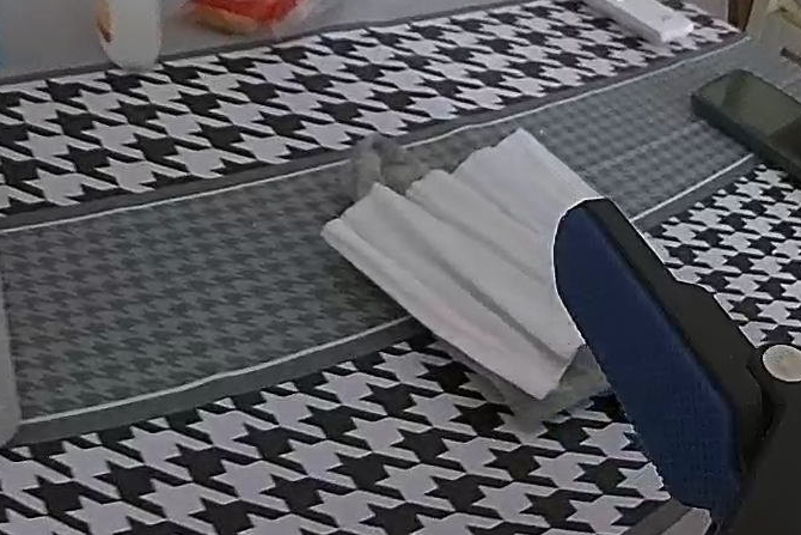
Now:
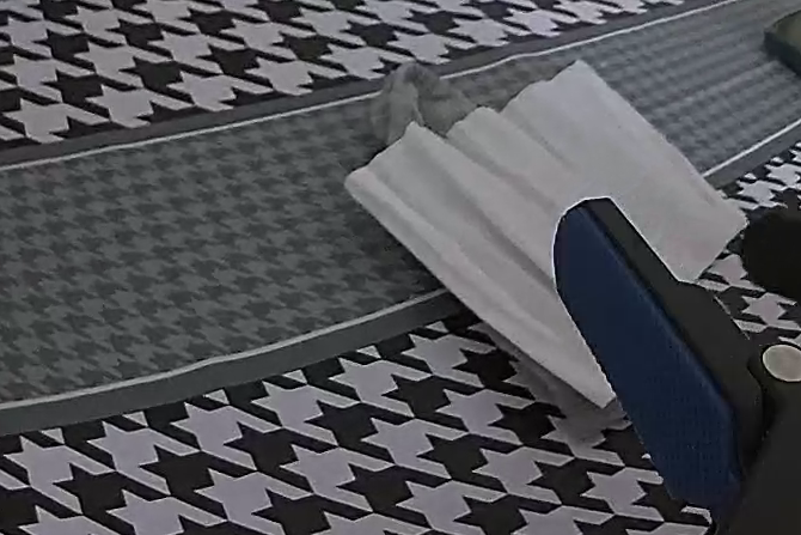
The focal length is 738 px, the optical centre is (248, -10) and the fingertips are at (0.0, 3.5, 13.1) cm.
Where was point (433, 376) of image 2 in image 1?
[401, 384]
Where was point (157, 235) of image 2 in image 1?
[165, 279]
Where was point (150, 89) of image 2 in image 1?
[150, 160]
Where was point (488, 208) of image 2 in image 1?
[444, 250]
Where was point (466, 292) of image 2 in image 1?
[428, 317]
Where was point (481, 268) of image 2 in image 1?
[439, 297]
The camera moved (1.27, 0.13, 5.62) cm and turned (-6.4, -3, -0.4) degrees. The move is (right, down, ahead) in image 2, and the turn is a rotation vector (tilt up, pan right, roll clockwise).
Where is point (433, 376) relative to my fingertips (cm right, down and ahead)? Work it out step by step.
In image 1: (401, 384)
Lens distortion: too large to triangulate
Depth: about 19.9 cm
Right of the camera: about 5.7 cm
Down from the camera: about 11.8 cm
From the fingertips = (right, down, depth) - fingertips = (5.7, 11.8, 19.9) - (0.0, 3.5, 13.1) = (5.7, 8.3, 6.8) cm
Is that point where the fingertips would close? no
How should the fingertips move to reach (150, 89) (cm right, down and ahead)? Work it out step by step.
In image 1: (150, 160)
Lens distortion: small
Corrected for the turn = (150, 160) rotated by (6.4, 3, 0.4) degrees = (190, 74)
Disparity in x = 190 - 150 = 40 px
Pixels from centre = 190 - 248 = -58 px
Depth = (focal length * move right - pixels from centre * move ahead) / disparity = (738 * 1.27 - (-58) * 5.62) / 40 = (937.26 - (-325.96)) / 40 = 1263.22 / 40 = 31.6 cm
Right of the camera = (x - centre x) * depth / focal length = (150 - 248) * 31.6 / 738 = -4.2 cm
Down from the camera = (y - centre y) * depth / focal length = (89 - (-10)) * 31.6 / 738 = 4.2 cm
From the fingertips = (right, down, depth) - fingertips = (-4.2, 4.2, 31.6) - (0.0, 3.5, 13.1) = (-4.2, 0.7, 18.5) cm
Is that point where the fingertips would close? no
